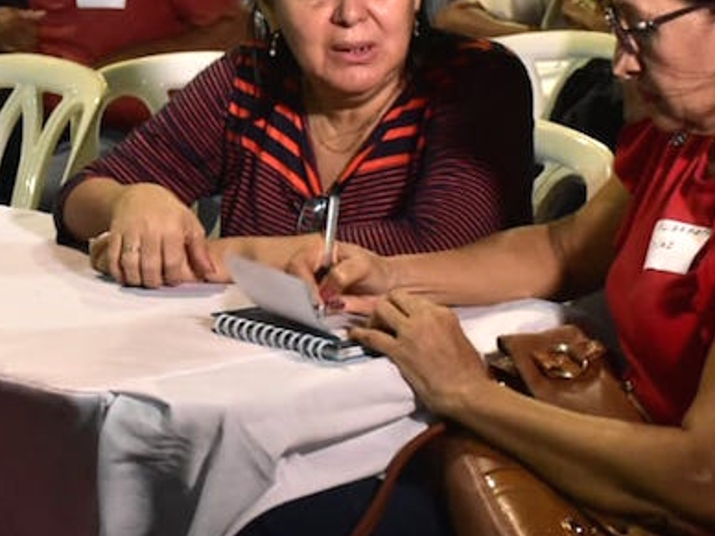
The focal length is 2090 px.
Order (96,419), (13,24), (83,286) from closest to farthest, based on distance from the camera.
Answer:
(96,419)
(83,286)
(13,24)

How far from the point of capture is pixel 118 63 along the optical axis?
4542 millimetres

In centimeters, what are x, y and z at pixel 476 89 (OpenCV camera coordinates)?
(16, -25, 289)

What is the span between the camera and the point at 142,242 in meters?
2.64

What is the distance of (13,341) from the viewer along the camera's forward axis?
2338mm

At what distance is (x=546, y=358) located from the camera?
2273mm

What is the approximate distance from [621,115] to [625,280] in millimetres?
1858

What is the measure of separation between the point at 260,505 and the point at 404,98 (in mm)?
924

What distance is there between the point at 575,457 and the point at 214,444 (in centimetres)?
36

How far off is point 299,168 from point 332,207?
0.40 metres

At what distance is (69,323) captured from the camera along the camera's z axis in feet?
8.02

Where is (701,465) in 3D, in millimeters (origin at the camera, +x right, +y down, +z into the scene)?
(333, 191, 2080)

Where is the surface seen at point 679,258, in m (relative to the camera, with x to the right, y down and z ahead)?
(0.34, -0.01, 2.27)

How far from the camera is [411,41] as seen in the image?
293cm

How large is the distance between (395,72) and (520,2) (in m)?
3.27

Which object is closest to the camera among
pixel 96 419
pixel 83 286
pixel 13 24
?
pixel 96 419

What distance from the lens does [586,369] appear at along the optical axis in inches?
88.5

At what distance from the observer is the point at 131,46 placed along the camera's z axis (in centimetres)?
511

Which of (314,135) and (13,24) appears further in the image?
(13,24)

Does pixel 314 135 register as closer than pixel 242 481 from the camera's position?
No

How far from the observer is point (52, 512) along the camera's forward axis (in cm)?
222

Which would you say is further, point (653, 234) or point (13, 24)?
point (13, 24)

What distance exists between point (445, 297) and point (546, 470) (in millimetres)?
491
